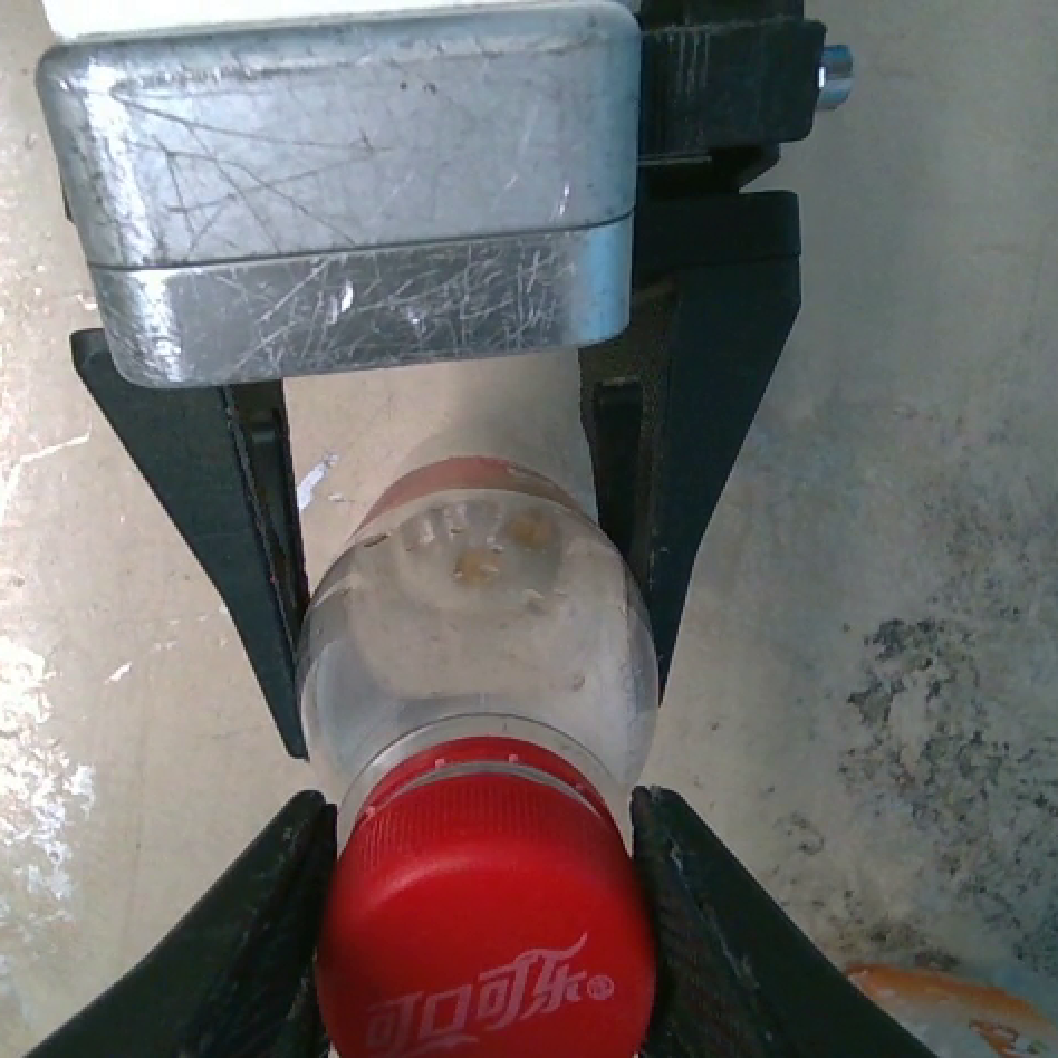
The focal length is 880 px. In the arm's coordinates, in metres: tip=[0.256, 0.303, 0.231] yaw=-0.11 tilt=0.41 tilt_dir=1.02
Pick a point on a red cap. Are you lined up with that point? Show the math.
Red cap: pixel (485, 938)
Where the gripper would land: (484, 828)
Error right in the picture ≈ -0.003 m
Error up in the picture ≈ -0.001 m
Picture right, in the arm's axes = (cos(yaw), sin(yaw)) = (cos(-0.11), sin(-0.11)) = (0.994, -0.110)
Picture up, in the arm's axes = (-sin(yaw), cos(yaw)) = (0.110, 0.994)
Move = error right × picture right + error up × picture up = -0.003 × (0.994, -0.110) + (-0.001) × (0.110, 0.994) = (-0.003, -0.001) m
Target = tip + move = (0.256, 0.303) + (-0.003, -0.001) = (0.253, 0.302) m
Distance to move = √((-0.003)² + (-0.001)²) = 0.003 m
Lined up (within 0.02 m)? 0.003 < 0.02, so yes
